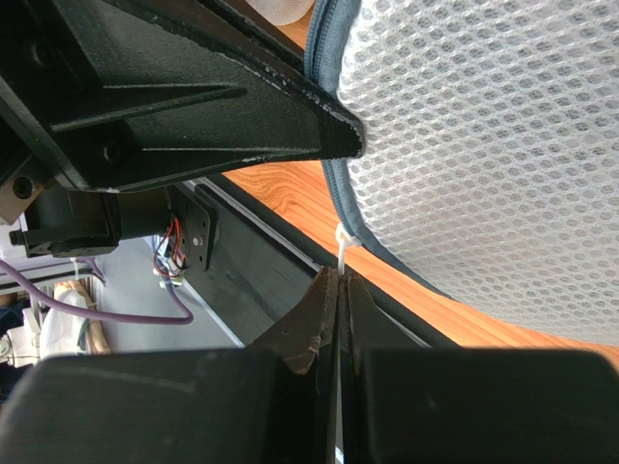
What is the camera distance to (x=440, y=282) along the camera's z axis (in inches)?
5.39

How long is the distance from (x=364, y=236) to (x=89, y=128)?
0.283 feet

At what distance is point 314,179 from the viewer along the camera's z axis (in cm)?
31.0

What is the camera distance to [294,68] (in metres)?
0.11

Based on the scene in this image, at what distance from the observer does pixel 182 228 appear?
0.47 metres

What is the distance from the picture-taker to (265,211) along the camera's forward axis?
365 millimetres

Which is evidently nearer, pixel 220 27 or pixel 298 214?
pixel 220 27

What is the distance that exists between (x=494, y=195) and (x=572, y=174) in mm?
19

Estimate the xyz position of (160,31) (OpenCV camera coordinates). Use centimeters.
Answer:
(-3.4, -4.6, 9.7)

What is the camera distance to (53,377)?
3.5 cm

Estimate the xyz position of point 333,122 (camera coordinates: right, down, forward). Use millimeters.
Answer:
(6, -29, 110)

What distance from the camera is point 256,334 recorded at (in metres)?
0.39

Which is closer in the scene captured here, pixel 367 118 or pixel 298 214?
pixel 367 118

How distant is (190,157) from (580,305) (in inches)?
4.96

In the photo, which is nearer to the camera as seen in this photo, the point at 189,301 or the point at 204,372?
the point at 204,372

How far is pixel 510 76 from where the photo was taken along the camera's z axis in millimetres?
89

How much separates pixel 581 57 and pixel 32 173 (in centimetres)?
14.1
